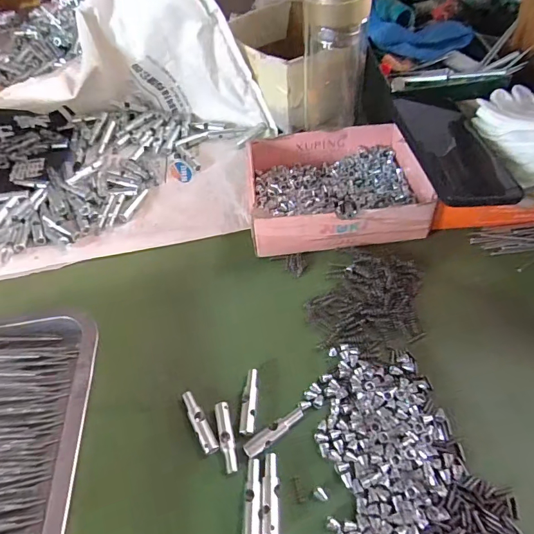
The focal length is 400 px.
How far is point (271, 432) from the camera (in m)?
0.298
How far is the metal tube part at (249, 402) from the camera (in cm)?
32.1
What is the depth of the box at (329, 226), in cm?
43.0
